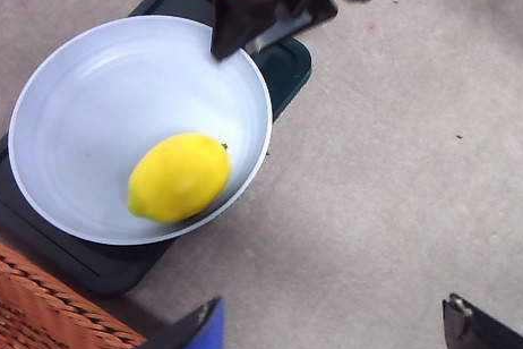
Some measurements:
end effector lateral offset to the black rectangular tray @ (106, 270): left by 17 centimetres
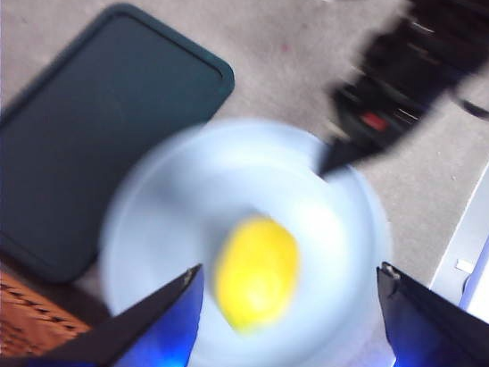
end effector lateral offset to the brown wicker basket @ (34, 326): left by 19 centimetres
